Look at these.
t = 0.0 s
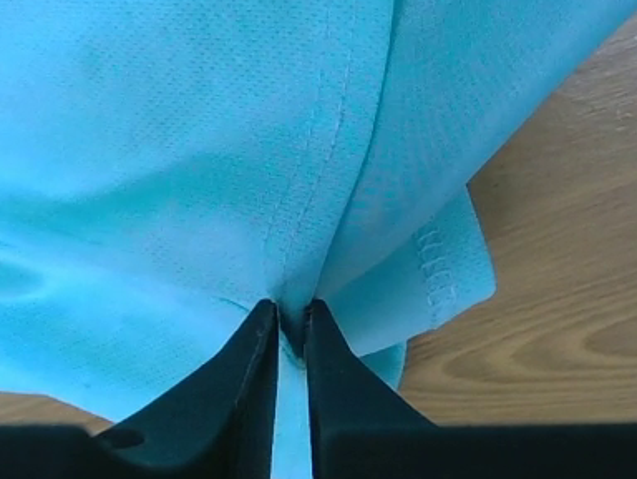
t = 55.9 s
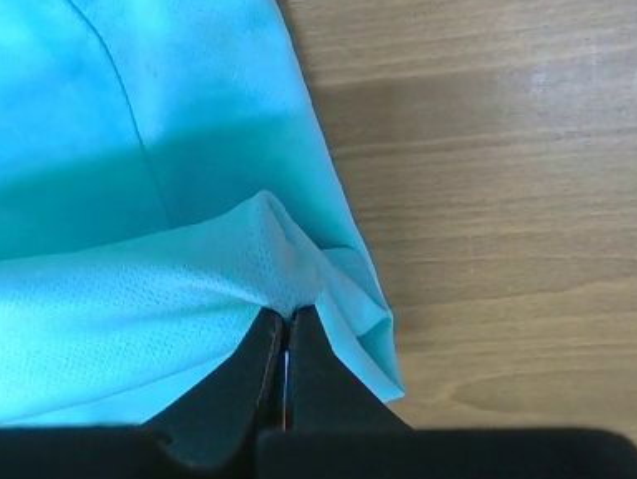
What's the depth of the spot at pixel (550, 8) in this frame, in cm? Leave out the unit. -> 19.8
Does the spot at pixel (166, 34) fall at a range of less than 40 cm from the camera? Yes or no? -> yes
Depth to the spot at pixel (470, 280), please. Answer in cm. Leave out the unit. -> 26.0
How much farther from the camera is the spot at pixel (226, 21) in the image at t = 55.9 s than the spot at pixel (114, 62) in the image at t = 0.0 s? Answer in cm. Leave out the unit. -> 5.9
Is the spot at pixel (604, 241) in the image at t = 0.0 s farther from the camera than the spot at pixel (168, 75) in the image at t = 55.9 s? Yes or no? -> no
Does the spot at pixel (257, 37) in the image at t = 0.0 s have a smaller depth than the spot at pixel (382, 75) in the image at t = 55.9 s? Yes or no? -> yes
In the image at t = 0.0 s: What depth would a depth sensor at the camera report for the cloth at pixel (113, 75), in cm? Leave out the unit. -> 14.7
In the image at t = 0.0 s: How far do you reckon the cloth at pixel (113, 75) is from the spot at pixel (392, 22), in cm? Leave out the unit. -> 6.4
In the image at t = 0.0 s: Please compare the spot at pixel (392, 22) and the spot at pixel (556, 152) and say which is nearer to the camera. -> spot at pixel (392, 22)
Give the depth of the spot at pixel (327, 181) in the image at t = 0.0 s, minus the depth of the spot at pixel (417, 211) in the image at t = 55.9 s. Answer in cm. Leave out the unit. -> -9.4
